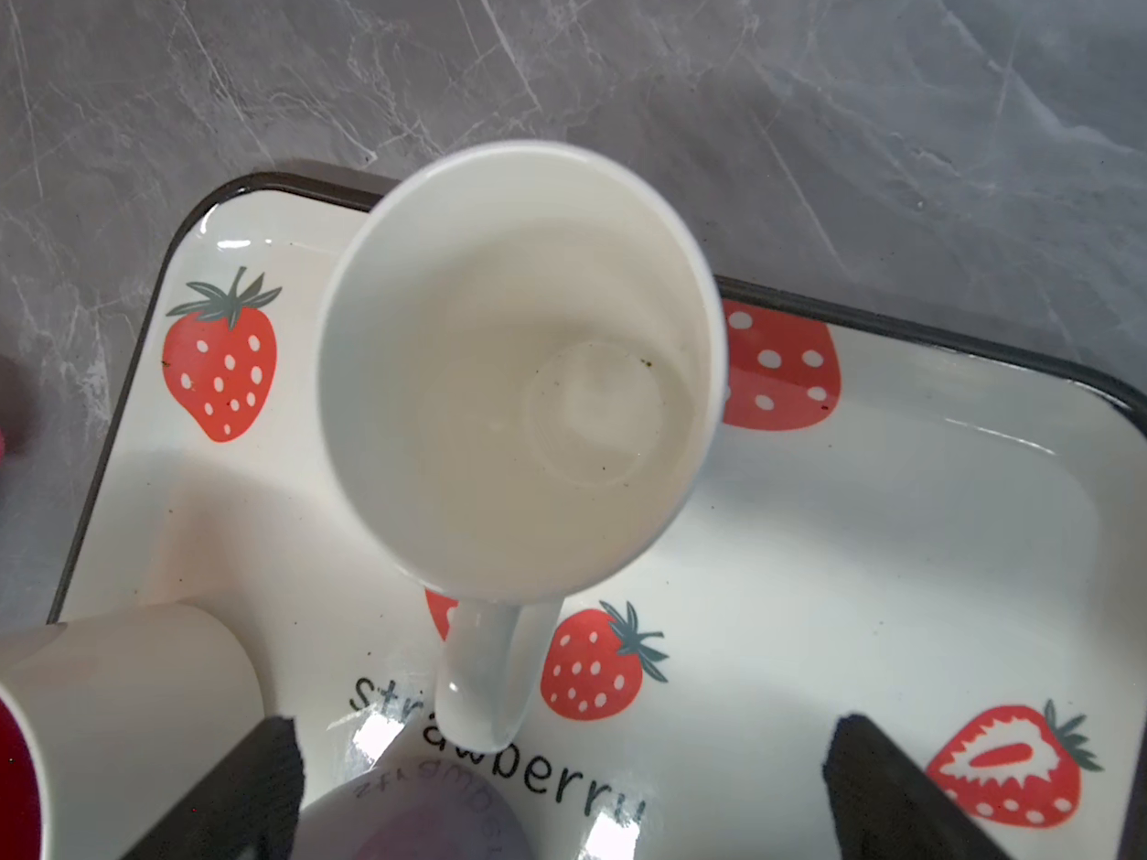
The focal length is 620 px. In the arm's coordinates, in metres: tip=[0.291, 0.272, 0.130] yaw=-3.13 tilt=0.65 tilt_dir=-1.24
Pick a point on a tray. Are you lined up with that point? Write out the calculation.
Tray: at (904, 532)
Going straight down, the gripper lands at: (646, 613)
Offset right in the image ≈ 0.079 m
Offset up in the image ≈ 0.025 m
Image right, in the arm's axes = (cos(yaw), sin(yaw)) = (cos(-3.13), sin(-3.13)) = (-1.000, -0.012)
Image up, in the arm's axes = (-sin(yaw), cos(yaw)) = (0.012, -1.000)
Move = offset right * image right + offset up * image up = 0.079 * (-1.000, -0.012) + 0.025 * (0.012, -1.000) = (-0.079, -0.026) m
Target = tip + move = (0.291, 0.272) + (-0.079, -0.026) = (0.212, 0.246) m
Length of the move = sqrt((-0.079)^2 + (-0.026)^2) = 0.083 m
Lined up (within 0.02 m)? 0.083 >= 0.02, so no
